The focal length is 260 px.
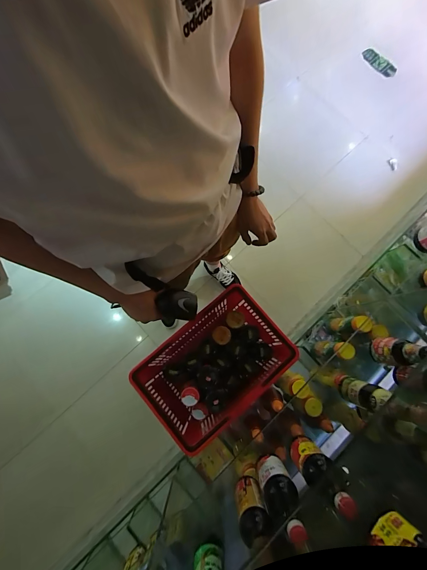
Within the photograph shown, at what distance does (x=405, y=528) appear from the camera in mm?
340

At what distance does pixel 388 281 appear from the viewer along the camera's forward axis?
4.203ft

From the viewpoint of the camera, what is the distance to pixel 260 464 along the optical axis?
63.7 centimetres

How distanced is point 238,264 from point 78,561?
1.540m

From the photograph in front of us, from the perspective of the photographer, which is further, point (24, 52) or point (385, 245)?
point (385, 245)

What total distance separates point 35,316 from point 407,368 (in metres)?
1.917

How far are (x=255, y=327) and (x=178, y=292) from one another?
17.34 inches

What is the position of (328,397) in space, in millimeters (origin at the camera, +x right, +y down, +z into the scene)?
(447, 437, 1028)

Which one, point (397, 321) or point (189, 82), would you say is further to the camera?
point (397, 321)

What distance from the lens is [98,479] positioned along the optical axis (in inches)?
61.51

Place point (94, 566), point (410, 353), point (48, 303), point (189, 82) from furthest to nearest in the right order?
point (48, 303) > point (94, 566) > point (410, 353) > point (189, 82)

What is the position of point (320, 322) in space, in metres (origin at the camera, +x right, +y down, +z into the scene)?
(0.501, 0.175, 1.243)

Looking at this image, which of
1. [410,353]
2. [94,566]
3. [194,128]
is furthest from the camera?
[94,566]

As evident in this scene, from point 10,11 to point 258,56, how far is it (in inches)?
15.35

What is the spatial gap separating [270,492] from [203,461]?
678 millimetres

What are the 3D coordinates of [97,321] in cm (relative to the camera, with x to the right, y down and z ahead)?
(-88.5, 28.2, 202.5)

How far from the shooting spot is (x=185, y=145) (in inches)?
11.22

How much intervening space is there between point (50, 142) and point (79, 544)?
1.730 meters

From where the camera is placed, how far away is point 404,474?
2.157 feet

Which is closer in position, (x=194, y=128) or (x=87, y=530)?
(x=194, y=128)

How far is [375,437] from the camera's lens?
0.765m

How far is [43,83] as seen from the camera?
0.162 meters

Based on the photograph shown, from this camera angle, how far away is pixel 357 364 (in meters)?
1.205
